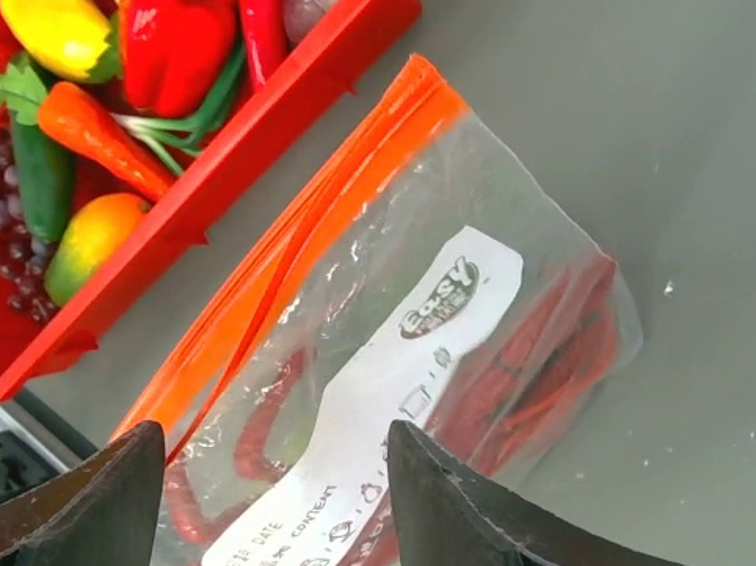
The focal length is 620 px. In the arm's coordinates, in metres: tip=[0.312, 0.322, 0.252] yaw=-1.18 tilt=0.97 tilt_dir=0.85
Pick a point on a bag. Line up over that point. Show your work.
Bag: pixel (298, 373)
Where the gripper would land: (326, 417)
Offset right in the image ≈ -0.005 m
Offset up in the image ≈ 0.013 m
Image right, in the arm's axes = (cos(yaw), sin(yaw)) = (cos(-1.18), sin(-1.18)) = (0.381, -0.925)
Image up, in the arm's axes = (-sin(yaw), cos(yaw)) = (0.925, 0.381)
Move = offset right · image right + offset up · image up = -0.005 · (0.381, -0.925) + 0.013 · (0.925, 0.381) = (0.010, 0.010) m
Target = tip + move = (0.312, 0.322) + (0.010, 0.010) = (0.322, 0.332) m
Length of the move = √(0.010² + 0.010²) = 0.014 m
Already lined up (within 0.02 m)? 0.014 < 0.02, so yes
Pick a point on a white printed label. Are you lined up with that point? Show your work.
White printed label: pixel (301, 526)
Where the gripper would land: (326, 417)
Offset right in the image ≈ -0.014 m
Offset up in the image ≈ -0.036 m
Image right, in the arm's axes = (cos(yaw), sin(yaw)) = (cos(-1.18), sin(-1.18)) = (0.381, -0.925)
Image up, in the arm's axes = (-sin(yaw), cos(yaw)) = (0.925, 0.381)
Move = offset right · image right + offset up · image up = -0.014 · (0.381, -0.925) + (-0.036) · (0.925, 0.381) = (-0.039, -0.001) m
Target = tip + move = (0.312, 0.322) + (-0.039, -0.001) = (0.273, 0.321) m
Length of the move = √((-0.039)² + (-0.001)²) = 0.039 m
Lined up (within 0.02 m)? 0.039 ≥ 0.02, so no
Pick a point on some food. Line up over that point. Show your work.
Food: pixel (99, 228)
Where the gripper would land: (326, 417)
Offset right in the image ≈ -0.260 m
Offset up in the image ≈ 0.091 m
Image right, in the arm's axes = (cos(yaw), sin(yaw)) = (cos(-1.18), sin(-1.18)) = (0.381, -0.925)
Image up, in the arm's axes = (-sin(yaw), cos(yaw)) = (0.925, 0.381)
Move = offset right · image right + offset up · image up = -0.260 · (0.381, -0.925) + 0.091 · (0.925, 0.381) = (-0.015, 0.275) m
Target = tip + move = (0.312, 0.322) + (-0.015, 0.275) = (0.297, 0.597) m
Length of the move = √((-0.015)² + 0.275²) = 0.275 m
Already lined up (within 0.02 m)? 0.275 ≥ 0.02, so no
